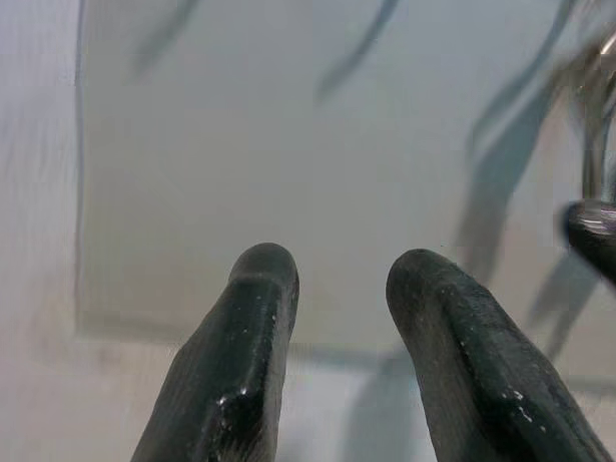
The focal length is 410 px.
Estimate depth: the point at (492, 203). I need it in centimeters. 16.5
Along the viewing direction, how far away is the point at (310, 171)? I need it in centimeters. 15.7
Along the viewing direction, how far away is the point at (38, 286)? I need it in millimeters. 169
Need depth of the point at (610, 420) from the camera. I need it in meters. 0.209
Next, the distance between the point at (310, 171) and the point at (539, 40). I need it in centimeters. 9.6
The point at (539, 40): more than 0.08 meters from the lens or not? yes
